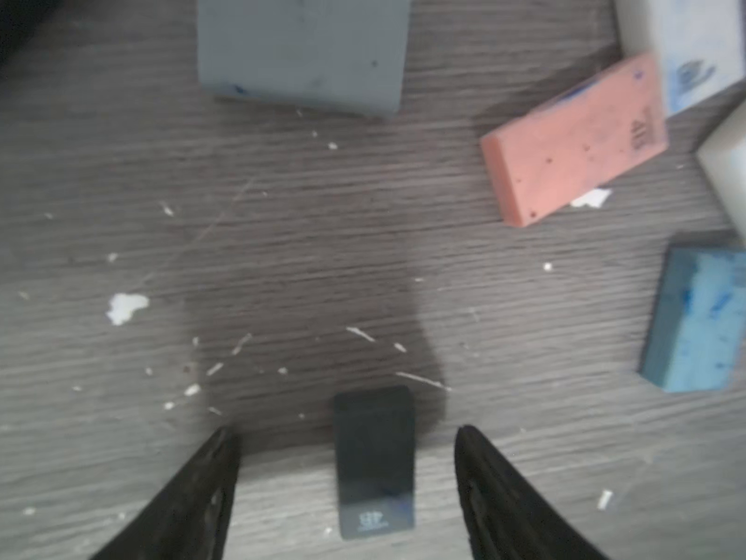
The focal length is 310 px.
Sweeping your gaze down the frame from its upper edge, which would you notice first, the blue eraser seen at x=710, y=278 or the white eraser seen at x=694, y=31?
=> the white eraser
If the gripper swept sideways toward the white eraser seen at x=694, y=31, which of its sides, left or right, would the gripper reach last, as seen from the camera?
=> right
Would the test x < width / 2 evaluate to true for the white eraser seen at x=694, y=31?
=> no
